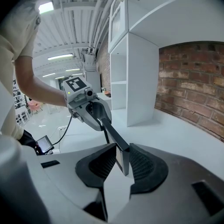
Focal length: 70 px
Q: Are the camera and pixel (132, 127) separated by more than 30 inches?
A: No
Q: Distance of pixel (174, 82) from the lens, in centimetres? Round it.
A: It's roughly 29 centimetres from the lens.
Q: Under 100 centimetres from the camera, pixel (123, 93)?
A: Yes
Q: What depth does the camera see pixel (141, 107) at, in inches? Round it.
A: Roughly 14 inches.
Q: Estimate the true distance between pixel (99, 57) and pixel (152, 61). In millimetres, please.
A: About 3061 millimetres, straight-line.
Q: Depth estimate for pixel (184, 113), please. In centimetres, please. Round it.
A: It's about 26 centimetres away.
